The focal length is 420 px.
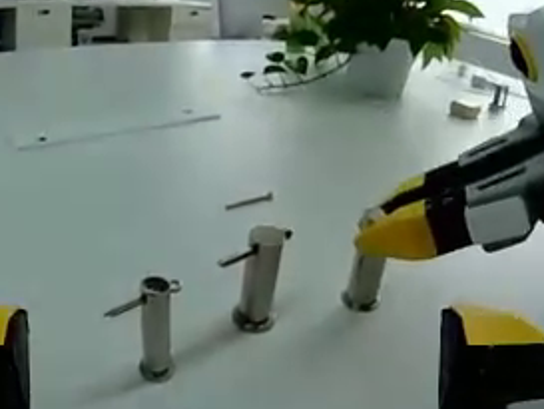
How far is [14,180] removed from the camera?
0.351 metres

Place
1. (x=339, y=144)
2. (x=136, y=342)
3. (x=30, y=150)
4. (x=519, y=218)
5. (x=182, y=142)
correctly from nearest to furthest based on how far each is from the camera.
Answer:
(x=519, y=218), (x=136, y=342), (x=30, y=150), (x=182, y=142), (x=339, y=144)

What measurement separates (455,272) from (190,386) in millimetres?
234

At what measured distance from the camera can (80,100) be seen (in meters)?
0.577

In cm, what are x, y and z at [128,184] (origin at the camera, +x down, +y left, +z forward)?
(-1.7, 13.6, 38.7)

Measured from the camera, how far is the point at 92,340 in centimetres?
22.0

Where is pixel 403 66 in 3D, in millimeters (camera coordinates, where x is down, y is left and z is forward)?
(-274, -278, 814)

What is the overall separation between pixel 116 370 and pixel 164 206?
180 mm

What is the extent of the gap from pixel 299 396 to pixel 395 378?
0.059m

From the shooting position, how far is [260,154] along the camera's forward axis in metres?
0.497

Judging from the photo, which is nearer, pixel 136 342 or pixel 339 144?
pixel 136 342

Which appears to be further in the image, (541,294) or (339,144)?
(339,144)

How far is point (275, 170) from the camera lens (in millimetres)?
464

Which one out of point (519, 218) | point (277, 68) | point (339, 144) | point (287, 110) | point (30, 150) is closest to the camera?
point (519, 218)

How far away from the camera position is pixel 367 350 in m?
0.250

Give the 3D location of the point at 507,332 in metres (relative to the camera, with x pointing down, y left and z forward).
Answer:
(0.036, -0.062, 0.095)

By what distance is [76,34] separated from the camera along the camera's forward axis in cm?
382.1

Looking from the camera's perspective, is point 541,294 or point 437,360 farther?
point 541,294

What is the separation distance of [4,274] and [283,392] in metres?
0.194

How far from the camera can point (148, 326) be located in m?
0.188

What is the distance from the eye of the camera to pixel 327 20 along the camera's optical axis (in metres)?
0.828

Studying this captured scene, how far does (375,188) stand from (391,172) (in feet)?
0.193

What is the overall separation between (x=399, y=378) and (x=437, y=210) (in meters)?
0.104
